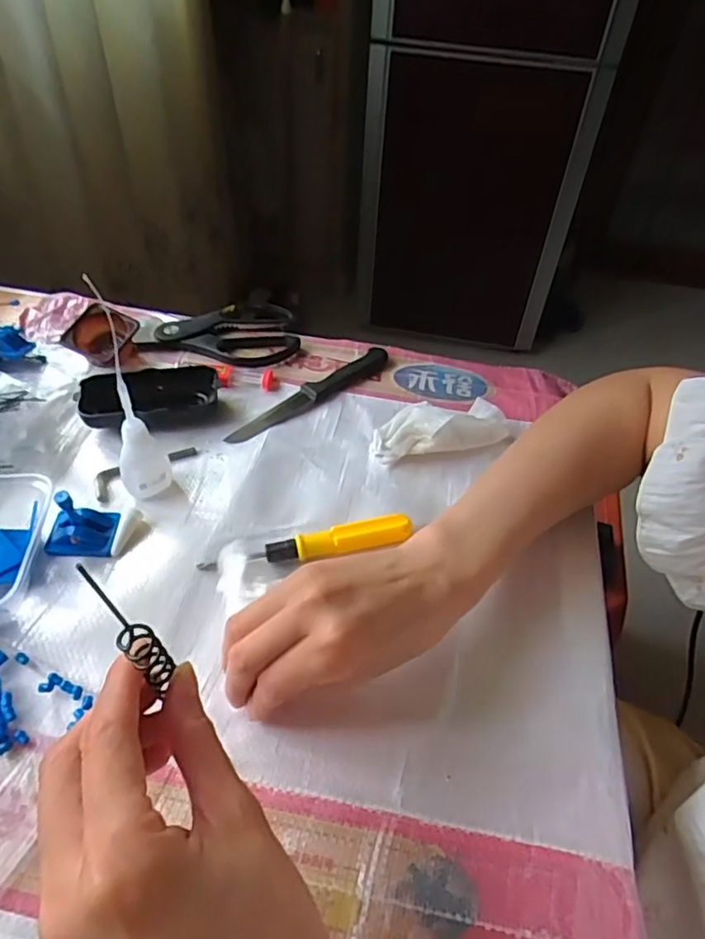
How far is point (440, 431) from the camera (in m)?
0.46
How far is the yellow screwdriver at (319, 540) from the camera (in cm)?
40.5
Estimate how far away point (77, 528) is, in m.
0.38
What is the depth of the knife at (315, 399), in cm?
52.1
